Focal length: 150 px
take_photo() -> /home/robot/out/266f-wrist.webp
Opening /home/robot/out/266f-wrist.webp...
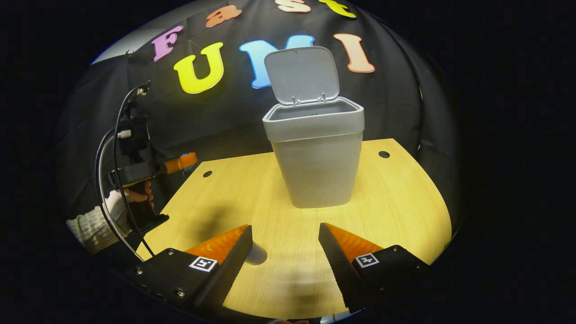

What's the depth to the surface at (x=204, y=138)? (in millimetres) about 659 mm
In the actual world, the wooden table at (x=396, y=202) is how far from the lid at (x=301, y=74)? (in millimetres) about 482 mm
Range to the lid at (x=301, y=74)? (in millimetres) about 303 mm
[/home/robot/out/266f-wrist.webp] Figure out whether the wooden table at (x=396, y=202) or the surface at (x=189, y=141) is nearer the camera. the wooden table at (x=396, y=202)
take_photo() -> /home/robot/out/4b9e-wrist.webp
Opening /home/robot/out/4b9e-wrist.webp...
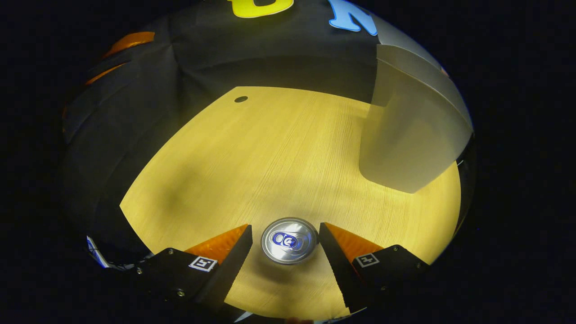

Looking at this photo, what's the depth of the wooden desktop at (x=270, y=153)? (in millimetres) about 294 mm
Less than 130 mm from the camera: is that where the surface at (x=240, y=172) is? no
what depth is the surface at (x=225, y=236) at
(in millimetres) about 112 mm
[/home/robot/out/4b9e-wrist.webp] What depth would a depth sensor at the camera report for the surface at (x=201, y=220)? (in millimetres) about 216 mm
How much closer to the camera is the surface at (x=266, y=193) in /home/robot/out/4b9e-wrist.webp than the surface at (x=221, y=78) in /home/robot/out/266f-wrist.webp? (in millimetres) 246 mm
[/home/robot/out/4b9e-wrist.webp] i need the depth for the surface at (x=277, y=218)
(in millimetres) about 217 mm
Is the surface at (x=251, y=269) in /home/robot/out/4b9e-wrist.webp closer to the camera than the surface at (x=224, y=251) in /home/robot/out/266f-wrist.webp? no
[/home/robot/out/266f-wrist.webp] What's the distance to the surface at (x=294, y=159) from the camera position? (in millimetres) about 280 mm
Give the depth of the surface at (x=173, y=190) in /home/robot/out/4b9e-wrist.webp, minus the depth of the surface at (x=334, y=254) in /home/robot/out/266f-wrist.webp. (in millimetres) 160 mm
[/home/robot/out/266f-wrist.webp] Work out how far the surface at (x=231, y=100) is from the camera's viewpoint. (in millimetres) about 556 mm
